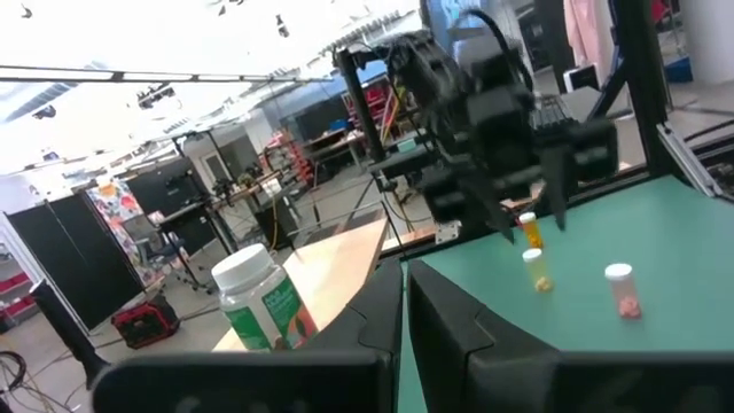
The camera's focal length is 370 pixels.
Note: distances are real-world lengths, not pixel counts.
1. Next, the distance between the spot at (470, 251) and the spot at (321, 86).
Approx. 424.0 cm.
2. Work out which of the spot at (470, 251) and the spot at (321, 86) is closer to the camera.
The spot at (470, 251).
3. which is nearer, the spot at (663, 127) or the spot at (181, 143)
The spot at (663, 127).
